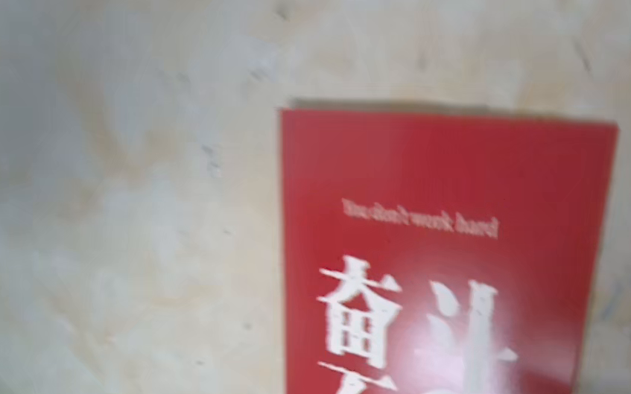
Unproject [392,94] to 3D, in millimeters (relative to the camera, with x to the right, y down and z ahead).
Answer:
(22, -25, 142)

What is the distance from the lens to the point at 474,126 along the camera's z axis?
125 millimetres

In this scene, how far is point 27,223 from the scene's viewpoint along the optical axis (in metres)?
0.28

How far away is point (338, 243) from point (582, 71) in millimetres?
81

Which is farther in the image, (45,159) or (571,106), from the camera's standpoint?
(45,159)

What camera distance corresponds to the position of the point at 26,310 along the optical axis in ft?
0.96

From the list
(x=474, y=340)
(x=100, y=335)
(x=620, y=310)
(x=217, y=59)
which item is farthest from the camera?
(x=100, y=335)

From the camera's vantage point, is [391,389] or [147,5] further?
[147,5]

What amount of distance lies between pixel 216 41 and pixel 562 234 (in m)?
0.12

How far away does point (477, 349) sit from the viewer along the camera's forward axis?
12.7 centimetres

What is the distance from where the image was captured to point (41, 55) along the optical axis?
0.828ft

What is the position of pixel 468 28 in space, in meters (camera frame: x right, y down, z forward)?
(0.038, -0.037, 0.127)

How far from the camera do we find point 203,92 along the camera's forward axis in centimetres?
19.1

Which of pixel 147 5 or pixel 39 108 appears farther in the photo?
pixel 39 108

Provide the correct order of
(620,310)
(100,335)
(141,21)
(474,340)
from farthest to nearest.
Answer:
(100,335), (141,21), (474,340), (620,310)

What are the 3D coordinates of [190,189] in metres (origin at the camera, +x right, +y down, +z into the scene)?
(-0.043, 0.000, 0.200)

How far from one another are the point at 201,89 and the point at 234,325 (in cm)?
7.7

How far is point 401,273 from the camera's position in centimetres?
14.1

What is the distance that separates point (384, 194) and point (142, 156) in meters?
0.11

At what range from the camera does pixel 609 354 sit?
104mm

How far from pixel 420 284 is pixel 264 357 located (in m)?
0.07

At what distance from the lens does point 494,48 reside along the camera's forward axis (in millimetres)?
122

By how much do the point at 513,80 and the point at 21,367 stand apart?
0.30m
